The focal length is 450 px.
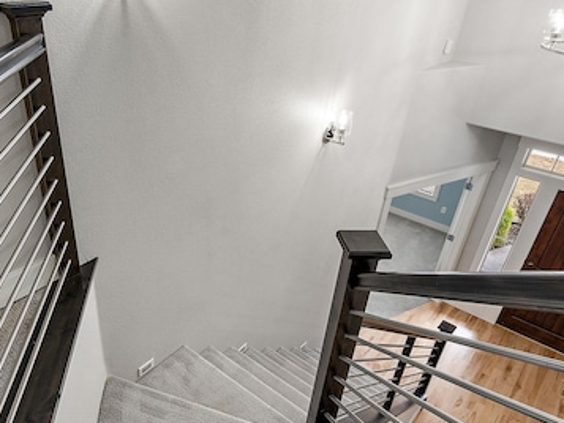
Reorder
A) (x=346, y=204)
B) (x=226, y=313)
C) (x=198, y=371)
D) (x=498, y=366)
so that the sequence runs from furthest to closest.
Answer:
(x=498, y=366) → (x=346, y=204) → (x=226, y=313) → (x=198, y=371)

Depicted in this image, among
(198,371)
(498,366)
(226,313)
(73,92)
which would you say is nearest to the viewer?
(73,92)

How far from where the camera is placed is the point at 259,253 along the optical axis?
11.3 feet

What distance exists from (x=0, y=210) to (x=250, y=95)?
1627 mm

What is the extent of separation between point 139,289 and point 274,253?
4.67 feet

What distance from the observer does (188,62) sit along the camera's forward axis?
2226mm

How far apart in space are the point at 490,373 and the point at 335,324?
14.3 feet

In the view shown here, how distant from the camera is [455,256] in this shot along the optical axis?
251 inches

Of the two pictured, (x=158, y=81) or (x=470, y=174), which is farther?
(x=470, y=174)

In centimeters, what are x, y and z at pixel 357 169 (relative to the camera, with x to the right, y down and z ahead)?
(65, -37, 433)

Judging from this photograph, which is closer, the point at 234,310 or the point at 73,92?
the point at 73,92

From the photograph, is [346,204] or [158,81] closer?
[158,81]

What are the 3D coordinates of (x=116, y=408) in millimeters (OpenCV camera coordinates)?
(-805, 954, 2052)

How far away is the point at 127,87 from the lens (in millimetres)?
1920

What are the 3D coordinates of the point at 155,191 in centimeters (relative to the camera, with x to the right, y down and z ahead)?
(-67, -10, 229)

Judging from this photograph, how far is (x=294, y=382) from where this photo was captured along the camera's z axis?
11.3 ft

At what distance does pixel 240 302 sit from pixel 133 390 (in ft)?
4.46

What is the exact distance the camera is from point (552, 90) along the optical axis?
16.5 feet

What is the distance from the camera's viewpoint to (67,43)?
1588 millimetres

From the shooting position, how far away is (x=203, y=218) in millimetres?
2735

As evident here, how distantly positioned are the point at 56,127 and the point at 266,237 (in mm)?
2101

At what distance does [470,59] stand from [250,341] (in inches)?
148

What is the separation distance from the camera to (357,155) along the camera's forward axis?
4249 mm
